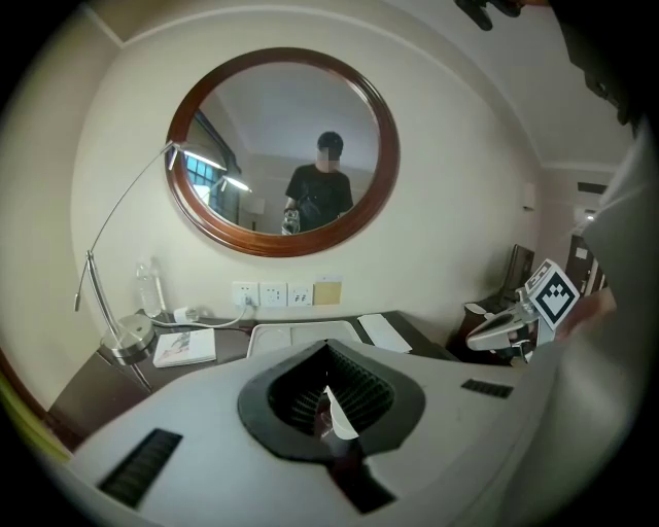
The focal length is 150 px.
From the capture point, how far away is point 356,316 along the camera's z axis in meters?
0.607

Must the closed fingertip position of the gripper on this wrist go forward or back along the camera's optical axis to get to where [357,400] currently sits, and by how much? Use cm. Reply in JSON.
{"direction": "back", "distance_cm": 3.9}

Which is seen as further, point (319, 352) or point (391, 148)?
point (391, 148)

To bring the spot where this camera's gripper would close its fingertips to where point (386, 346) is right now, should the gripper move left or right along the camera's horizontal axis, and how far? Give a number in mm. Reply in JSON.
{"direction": "right", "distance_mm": 187}

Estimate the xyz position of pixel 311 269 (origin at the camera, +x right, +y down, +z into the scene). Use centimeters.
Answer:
(-5.0, 2.8, 53.1)

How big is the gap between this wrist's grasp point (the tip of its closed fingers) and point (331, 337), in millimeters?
399

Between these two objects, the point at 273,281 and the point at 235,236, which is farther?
the point at 273,281

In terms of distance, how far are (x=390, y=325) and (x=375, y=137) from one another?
0.702 meters

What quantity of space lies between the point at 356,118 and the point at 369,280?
599 mm

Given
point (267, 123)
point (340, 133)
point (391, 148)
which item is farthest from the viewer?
point (391, 148)

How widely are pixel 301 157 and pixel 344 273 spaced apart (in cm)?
41.3

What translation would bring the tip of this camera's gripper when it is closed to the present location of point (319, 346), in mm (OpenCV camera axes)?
(-12, 5, -11)

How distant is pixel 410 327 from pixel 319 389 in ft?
1.941

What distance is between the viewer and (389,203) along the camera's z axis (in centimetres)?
53.7

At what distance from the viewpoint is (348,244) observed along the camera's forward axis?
0.540m

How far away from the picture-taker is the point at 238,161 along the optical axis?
382 mm

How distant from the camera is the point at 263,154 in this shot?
394 millimetres

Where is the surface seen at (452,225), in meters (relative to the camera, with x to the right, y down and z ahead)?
(0.630, -0.175, 0.641)

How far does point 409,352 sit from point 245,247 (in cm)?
60.6

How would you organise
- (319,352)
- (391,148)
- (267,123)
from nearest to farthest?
(319,352) → (267,123) → (391,148)

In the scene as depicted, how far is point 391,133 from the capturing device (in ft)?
1.494

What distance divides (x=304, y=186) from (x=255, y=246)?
0.768ft

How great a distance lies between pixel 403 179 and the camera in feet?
1.722

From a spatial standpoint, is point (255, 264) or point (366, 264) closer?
point (255, 264)

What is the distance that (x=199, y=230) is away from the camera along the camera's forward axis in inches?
15.30

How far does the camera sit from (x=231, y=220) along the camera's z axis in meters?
0.420

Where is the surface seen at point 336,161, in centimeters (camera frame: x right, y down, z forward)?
(3.2, -32.1, 44.8)
